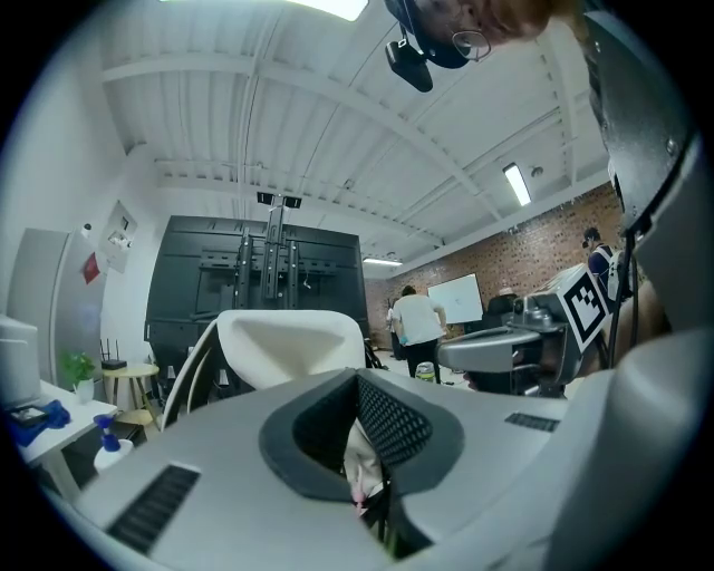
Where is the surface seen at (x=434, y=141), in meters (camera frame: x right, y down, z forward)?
(0.970, -1.812, 1.648)

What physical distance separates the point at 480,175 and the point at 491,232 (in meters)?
1.74

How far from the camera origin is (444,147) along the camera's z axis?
1735 millimetres

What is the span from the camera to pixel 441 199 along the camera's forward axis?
2778 millimetres

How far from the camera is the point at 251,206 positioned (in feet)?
8.11

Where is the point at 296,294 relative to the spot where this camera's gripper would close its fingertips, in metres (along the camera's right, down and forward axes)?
(-0.299, 0.001, 0.655)

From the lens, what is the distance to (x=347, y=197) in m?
2.69

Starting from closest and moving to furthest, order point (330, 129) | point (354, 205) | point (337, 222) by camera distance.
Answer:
point (330, 129) → point (354, 205) → point (337, 222)

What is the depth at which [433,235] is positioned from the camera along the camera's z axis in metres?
4.23

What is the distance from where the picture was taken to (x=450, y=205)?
2.97 metres

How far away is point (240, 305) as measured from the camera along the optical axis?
24.99 inches

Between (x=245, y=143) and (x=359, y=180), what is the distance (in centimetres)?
161.5

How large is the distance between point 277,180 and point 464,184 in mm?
2881

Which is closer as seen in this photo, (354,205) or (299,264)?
(299,264)

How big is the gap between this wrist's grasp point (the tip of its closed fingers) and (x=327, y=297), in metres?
0.89

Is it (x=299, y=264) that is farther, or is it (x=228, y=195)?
(x=228, y=195)

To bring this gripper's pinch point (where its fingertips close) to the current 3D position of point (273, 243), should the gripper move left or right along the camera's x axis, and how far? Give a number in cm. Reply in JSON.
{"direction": "left", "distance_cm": 44.9}

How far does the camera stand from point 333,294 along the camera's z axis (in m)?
1.00

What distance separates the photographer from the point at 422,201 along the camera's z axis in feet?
9.41

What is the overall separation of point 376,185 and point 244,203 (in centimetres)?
218.2

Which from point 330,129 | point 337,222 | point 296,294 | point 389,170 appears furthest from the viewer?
point 337,222

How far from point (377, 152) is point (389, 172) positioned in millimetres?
418

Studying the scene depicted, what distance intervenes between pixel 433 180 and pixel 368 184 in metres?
1.06

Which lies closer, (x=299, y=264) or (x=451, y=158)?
(x=299, y=264)

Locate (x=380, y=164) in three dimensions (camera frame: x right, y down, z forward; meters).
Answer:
(0.319, -1.662, 2.051)

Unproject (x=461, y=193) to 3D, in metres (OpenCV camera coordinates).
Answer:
(1.897, -1.658, 2.597)
